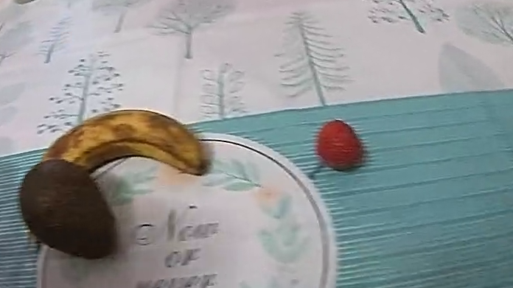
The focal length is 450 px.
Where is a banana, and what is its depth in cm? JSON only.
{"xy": [130, 138], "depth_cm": 31.1}
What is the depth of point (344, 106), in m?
0.352
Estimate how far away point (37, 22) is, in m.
0.484
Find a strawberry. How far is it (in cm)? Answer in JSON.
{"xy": [340, 144], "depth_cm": 29.1}
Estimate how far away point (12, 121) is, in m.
0.370
